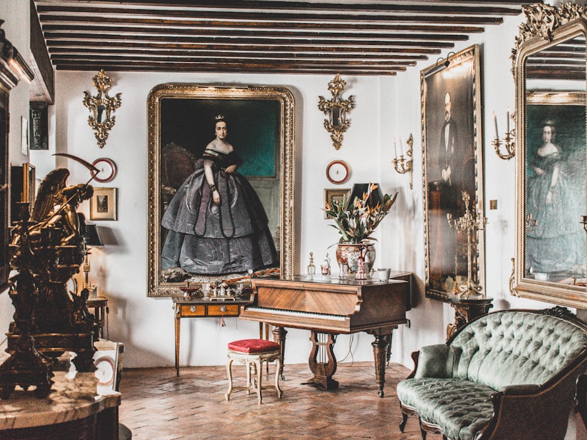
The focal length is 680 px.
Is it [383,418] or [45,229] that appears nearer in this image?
[45,229]

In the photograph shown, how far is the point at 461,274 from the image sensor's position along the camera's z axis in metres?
6.26

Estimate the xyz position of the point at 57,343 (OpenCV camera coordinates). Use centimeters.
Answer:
(-101, 53, 291)

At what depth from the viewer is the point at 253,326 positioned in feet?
26.4

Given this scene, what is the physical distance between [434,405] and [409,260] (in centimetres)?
343

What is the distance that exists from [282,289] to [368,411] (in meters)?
1.45

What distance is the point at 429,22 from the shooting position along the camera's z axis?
229 inches

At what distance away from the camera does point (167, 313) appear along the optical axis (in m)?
7.83

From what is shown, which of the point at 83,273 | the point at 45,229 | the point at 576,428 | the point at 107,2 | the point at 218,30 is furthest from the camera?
the point at 83,273

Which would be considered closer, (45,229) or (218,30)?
(45,229)

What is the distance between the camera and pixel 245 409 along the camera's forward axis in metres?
5.95

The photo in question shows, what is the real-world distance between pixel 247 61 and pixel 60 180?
4667 mm

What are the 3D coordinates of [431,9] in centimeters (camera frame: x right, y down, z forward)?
(111, -170, 549)

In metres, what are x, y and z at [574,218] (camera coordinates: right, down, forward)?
(1.82, -0.01, 4.41)

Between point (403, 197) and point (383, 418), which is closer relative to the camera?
point (383, 418)

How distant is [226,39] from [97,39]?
1231 millimetres

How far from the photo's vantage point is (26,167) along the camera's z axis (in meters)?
3.86

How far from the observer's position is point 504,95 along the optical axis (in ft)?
18.4

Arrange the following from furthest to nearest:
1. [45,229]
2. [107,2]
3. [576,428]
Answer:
[107,2] → [576,428] → [45,229]

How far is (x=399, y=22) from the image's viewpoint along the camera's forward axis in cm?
604

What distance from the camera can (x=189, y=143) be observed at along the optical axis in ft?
25.9

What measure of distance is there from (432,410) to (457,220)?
241 centimetres

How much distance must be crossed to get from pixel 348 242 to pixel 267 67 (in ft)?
7.50
